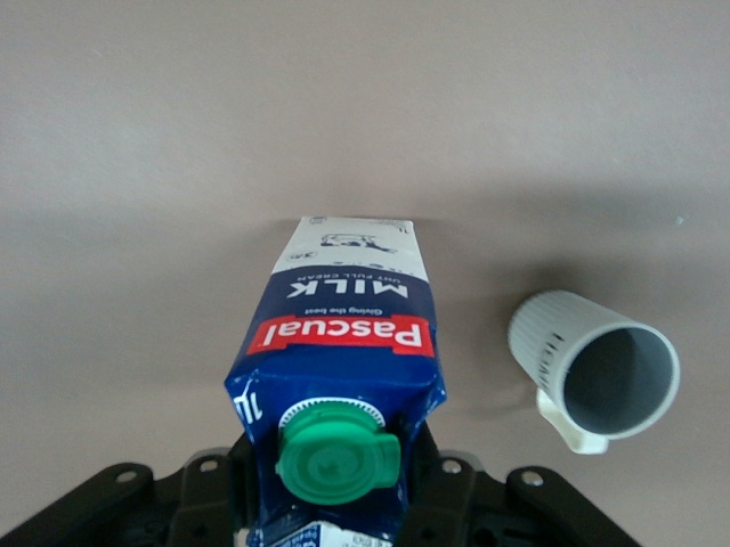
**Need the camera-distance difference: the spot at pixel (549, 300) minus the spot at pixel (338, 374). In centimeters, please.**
23.0 cm

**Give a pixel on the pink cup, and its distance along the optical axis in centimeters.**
Pink cup not found

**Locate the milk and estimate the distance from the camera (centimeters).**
(343, 343), 13.3 cm

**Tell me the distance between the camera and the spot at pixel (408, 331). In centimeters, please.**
14.4 cm

